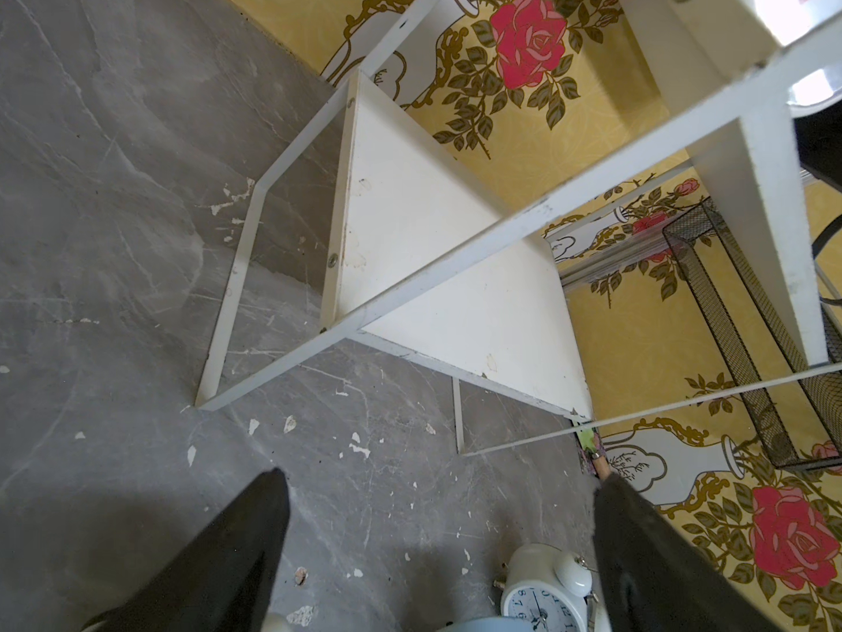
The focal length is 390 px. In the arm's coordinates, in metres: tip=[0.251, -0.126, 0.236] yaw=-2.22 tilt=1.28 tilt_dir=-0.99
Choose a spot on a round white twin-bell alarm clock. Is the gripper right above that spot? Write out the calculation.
Round white twin-bell alarm clock: at (547, 590)
Where the gripper would land: (133, 551)
Gap right in the picture ≈ 0.332 m
Gap up in the picture ≈ -0.016 m
Picture right, in the arm's axes = (cos(yaw), sin(yaw)) = (cos(-2.22), sin(-2.22)) = (-0.605, -0.797)
Picture up, in the arm's axes = (-sin(yaw), cos(yaw)) = (0.797, -0.605)
Move = gap right × picture right + gap up × picture up = 0.332 × (-0.605, -0.797) + (-0.016) × (0.797, -0.605) = (-0.214, -0.255) m
New position = tip + move = (0.251, -0.126) + (-0.214, -0.255) = (0.037, -0.381) m
Distance to move = √((-0.214)² + (-0.255)²) = 0.333 m
Lined up (within 0.02 m)? 0.333 ≥ 0.02, so no
